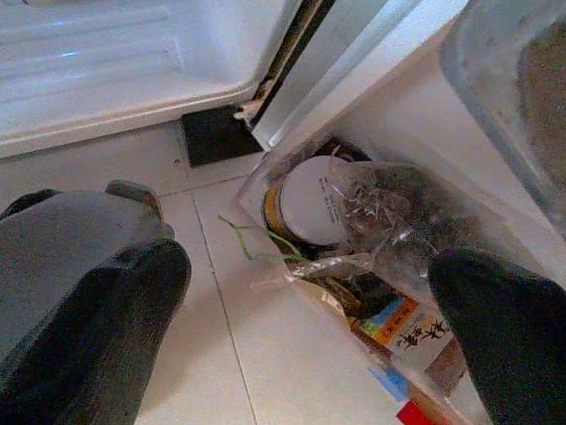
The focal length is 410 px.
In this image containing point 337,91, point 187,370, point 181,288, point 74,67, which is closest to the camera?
point 181,288

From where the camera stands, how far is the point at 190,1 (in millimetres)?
445

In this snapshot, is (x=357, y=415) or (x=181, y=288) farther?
(x=357, y=415)

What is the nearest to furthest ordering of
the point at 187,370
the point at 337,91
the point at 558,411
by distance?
the point at 558,411 < the point at 337,91 < the point at 187,370

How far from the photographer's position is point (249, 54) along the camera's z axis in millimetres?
420

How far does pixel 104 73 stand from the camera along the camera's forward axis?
1.417ft

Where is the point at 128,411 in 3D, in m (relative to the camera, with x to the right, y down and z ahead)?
(-0.029, 0.037, 0.074)

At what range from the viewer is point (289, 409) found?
53.8 centimetres

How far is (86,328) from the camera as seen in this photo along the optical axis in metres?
0.06

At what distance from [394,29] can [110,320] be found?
19.8cm

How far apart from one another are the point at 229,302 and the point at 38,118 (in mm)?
311

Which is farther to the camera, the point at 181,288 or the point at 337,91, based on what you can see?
the point at 337,91

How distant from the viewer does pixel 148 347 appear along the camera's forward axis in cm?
8.3

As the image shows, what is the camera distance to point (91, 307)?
67 mm

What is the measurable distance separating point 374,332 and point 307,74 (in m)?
0.21

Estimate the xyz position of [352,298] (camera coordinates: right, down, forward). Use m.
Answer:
(0.060, 0.074, 0.346)

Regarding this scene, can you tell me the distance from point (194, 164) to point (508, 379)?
0.49 m

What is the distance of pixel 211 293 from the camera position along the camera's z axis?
0.54 m

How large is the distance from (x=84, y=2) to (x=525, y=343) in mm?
495

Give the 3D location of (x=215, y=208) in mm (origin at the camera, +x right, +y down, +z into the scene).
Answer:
(-92, -7, 543)

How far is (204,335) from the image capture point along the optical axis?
0.53 metres

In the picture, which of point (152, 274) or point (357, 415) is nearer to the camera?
point (152, 274)

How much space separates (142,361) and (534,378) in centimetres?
7.2
